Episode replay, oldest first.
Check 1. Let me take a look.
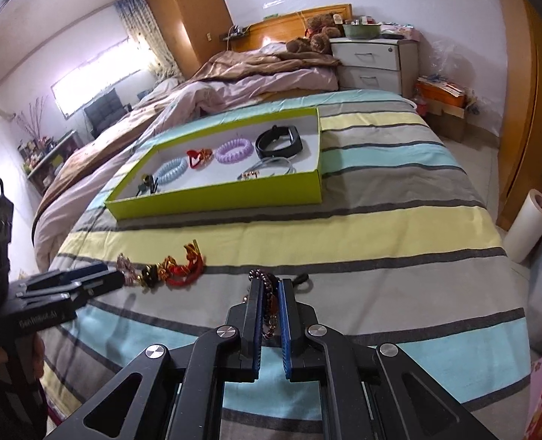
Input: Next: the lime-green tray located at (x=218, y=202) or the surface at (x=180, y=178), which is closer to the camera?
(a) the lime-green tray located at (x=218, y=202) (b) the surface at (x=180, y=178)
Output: (a)
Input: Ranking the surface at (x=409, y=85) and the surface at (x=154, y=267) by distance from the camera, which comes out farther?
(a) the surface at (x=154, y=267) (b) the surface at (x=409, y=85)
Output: (b)
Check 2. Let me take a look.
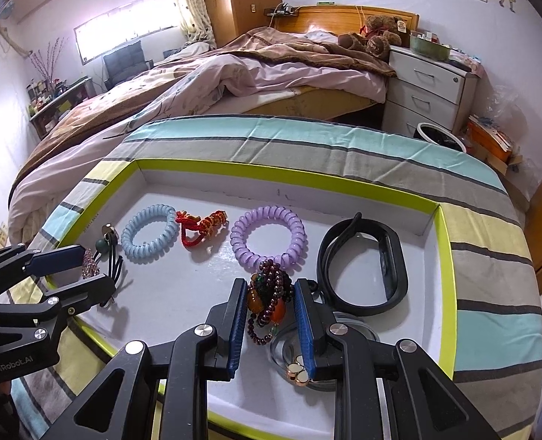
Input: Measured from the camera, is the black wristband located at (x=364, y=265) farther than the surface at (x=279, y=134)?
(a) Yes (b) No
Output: (b)
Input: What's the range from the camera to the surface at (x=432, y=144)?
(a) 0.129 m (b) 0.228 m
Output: (b)
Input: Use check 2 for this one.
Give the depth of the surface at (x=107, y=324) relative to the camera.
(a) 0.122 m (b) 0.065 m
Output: (a)
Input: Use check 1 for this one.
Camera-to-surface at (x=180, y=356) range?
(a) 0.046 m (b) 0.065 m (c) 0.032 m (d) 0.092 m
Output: (b)
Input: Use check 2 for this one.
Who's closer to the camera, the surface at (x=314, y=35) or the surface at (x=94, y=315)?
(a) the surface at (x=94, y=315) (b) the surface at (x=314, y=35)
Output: (a)
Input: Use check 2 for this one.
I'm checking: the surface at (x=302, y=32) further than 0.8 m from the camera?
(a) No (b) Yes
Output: (b)
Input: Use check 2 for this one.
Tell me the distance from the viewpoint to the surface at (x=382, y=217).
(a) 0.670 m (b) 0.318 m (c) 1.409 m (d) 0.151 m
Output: (d)
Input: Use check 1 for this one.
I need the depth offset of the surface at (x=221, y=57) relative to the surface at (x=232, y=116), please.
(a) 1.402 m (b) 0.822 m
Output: (a)
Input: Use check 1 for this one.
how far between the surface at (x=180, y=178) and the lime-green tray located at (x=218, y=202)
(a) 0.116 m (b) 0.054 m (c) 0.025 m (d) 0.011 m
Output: (a)
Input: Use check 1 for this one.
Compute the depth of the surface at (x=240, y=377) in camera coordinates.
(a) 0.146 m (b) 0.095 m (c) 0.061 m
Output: (c)
